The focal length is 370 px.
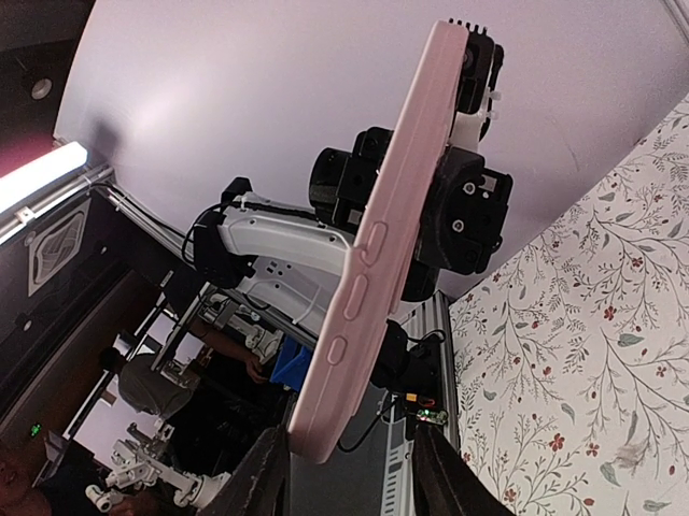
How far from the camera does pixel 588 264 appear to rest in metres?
0.429

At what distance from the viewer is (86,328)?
3.660 meters

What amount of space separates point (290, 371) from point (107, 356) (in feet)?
10.217

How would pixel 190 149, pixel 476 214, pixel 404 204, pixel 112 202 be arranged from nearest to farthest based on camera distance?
pixel 404 204 < pixel 476 214 < pixel 190 149 < pixel 112 202

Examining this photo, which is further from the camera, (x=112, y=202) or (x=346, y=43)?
(x=112, y=202)

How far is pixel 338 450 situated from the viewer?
0.642m

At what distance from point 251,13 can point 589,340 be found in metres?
0.681

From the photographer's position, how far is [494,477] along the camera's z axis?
347 mm

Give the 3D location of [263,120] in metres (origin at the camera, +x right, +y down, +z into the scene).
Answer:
(-0.146, -0.238, 0.602)

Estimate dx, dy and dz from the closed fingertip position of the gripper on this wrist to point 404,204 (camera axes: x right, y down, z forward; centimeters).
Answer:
(1.4, -6.6, 0.1)

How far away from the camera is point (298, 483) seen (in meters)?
0.672

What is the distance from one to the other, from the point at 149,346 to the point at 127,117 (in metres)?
3.332

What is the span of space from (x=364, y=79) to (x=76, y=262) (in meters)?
4.730

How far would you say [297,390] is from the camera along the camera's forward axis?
3.227ft

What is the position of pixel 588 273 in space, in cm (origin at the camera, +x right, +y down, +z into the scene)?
(32.5, 2.2, 42.2)

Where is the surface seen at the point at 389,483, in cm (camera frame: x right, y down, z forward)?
(6.3, 33.9, 47.6)

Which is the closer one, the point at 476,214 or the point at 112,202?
the point at 476,214

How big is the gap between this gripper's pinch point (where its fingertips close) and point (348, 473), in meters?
0.578

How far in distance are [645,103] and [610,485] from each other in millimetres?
611

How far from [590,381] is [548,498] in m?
0.135

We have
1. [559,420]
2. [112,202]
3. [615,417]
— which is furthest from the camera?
[112,202]

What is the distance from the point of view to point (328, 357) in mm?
89

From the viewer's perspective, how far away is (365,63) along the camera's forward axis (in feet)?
1.734

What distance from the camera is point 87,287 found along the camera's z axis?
3962 millimetres

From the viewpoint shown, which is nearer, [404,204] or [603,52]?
[404,204]

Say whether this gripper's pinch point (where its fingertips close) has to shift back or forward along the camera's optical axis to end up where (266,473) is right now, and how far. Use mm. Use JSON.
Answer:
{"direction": "back", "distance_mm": 22}

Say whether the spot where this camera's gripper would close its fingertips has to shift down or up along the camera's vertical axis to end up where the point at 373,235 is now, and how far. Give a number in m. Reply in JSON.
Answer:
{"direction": "up", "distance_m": 0.058}
